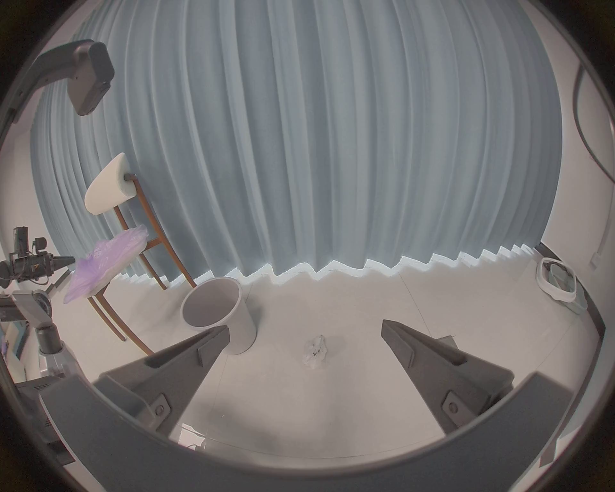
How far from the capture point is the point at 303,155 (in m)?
0.604

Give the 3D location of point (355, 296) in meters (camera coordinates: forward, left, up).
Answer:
(0.731, -0.223, -0.227)

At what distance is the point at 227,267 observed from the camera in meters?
0.917

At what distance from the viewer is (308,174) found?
63.2 cm

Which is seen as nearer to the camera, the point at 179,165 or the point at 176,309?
the point at 179,165

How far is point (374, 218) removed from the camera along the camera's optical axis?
0.736 metres

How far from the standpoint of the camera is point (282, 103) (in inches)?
19.98

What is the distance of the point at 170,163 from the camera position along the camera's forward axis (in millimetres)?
560

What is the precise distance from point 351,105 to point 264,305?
894mm

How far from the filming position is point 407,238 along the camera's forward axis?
0.786 meters

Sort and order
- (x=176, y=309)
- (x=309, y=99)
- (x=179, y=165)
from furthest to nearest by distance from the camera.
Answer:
(x=176, y=309), (x=179, y=165), (x=309, y=99)

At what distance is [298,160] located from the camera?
62.9cm

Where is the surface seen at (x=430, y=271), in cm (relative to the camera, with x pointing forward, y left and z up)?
(78.8, -68.8, -13.7)

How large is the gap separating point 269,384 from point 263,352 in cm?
12.6

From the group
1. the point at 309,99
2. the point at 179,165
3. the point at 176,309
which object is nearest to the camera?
the point at 309,99

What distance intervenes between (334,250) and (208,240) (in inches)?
26.33

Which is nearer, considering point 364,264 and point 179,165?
point 179,165

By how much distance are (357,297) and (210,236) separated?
0.783 metres

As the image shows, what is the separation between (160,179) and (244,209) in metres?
0.471

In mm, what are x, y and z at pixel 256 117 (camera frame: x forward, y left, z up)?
(521, 191, 493)

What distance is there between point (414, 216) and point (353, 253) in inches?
14.02

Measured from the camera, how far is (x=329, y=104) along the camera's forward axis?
18.62 inches

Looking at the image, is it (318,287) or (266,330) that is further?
(318,287)
